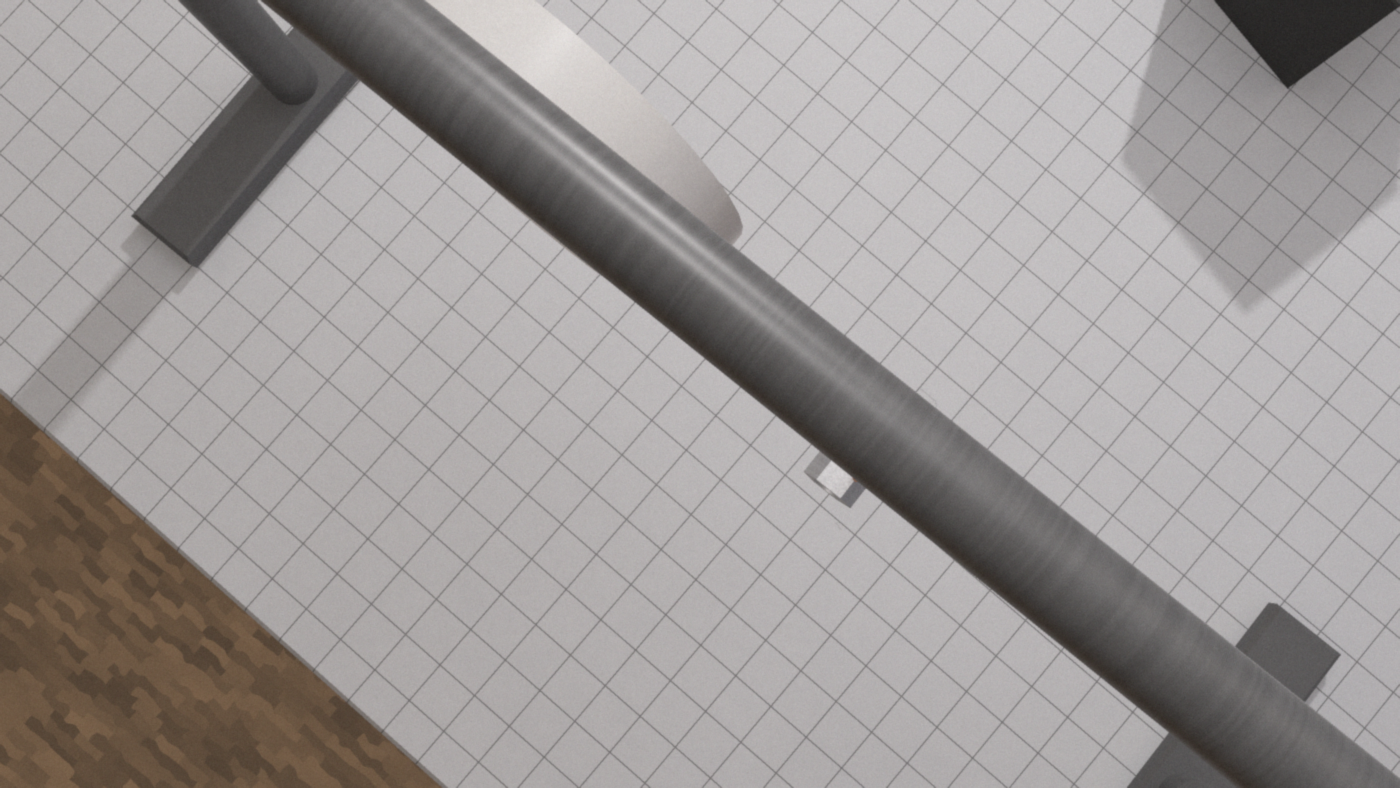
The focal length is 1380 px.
How far back from the lens is the point at (119, 56)? No need to be exact.
548 millimetres

How much distance separates the camera from the point at (478, 744)? No need to be exact.
524 millimetres

Find which of the nut near (834, 480) and the point at (1042, 485) lies farther from the camera.
The point at (1042, 485)

depth of the point at (161, 405)
No need to be exact.
536 millimetres

Say which is nearer to the lens: the point at (826, 31) or the point at (205, 21).
The point at (205, 21)

